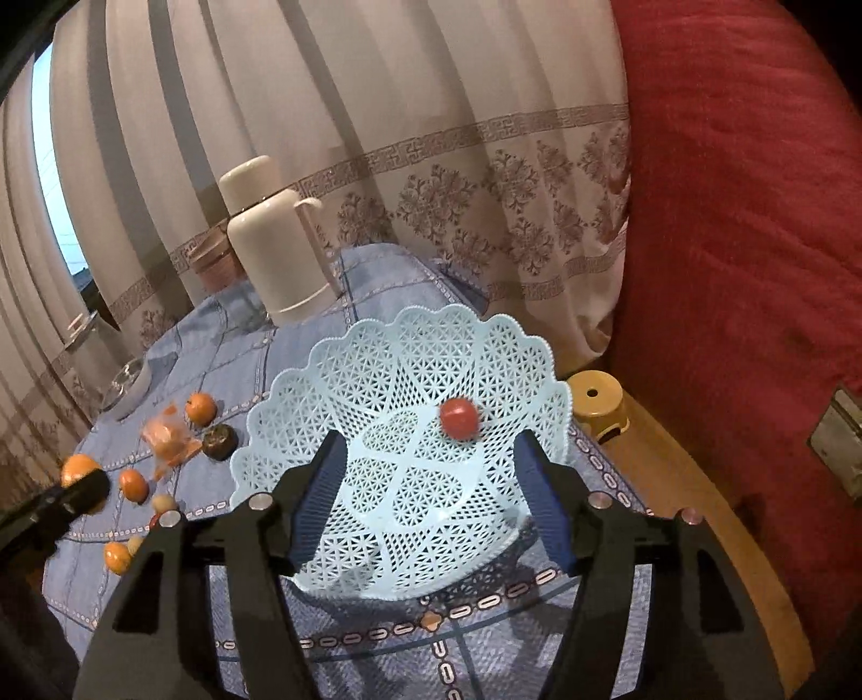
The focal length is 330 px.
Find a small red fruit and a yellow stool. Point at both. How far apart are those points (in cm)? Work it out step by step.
Small red fruit: pixel (459, 417), depth: about 21.4 cm
Yellow stool: pixel (597, 394), depth: about 91.9 cm
Offset across the image: about 51.0 cm
Depth offset = 91.9 - 21.4 = 70.5 cm
Straight-line distance = sqrt(offset across the image^2 + depth offset^2) = sqrt(51.0^2 + 70.5^2) = 87.0 cm
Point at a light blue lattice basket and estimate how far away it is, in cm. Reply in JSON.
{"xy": [426, 509], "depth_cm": 18.8}
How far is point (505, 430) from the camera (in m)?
0.21
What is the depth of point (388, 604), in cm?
14.3
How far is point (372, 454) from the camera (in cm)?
23.4
